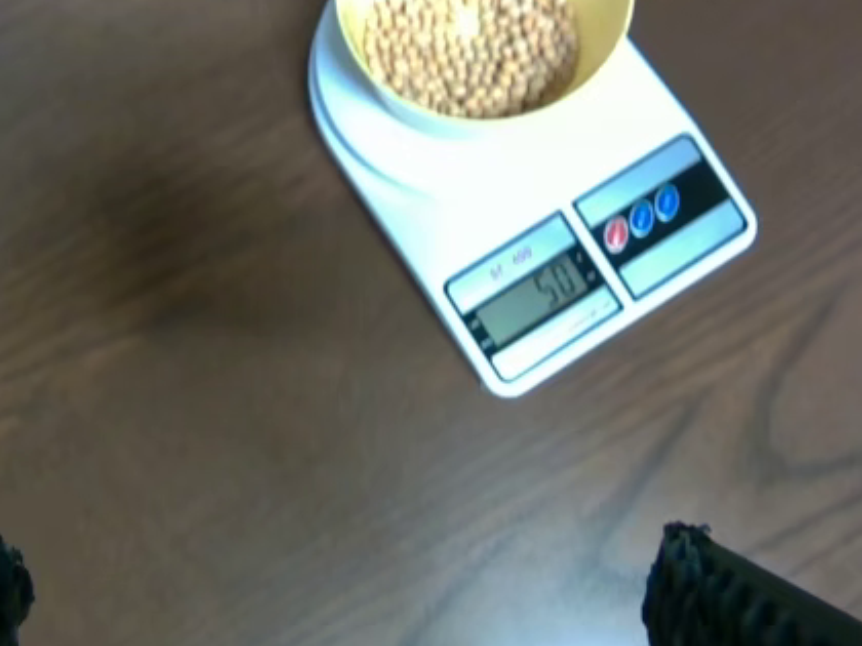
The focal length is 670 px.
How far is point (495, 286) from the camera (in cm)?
31.0
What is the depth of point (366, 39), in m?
0.298
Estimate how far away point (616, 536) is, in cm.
30.7
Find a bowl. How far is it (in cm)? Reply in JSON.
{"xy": [612, 1], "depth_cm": 27.4}
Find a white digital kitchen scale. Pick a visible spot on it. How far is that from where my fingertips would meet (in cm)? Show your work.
Where the fingertips would meet: pixel (334, 575), depth ~ 9.5 cm
White digital kitchen scale: pixel (557, 224), depth ~ 31.2 cm
Forward = object depth - fingertip depth = 31.2 - 9.5 = 21.7 cm
Right of the fingertips ~ 10.2 cm
Down from the fingertips ~ -8.8 cm
Total distance = sqrt(forward**2 + right**2 + down**2) = sqrt(21.7**2 + 10.2**2 + (-8.8)**2) = 25.5 cm
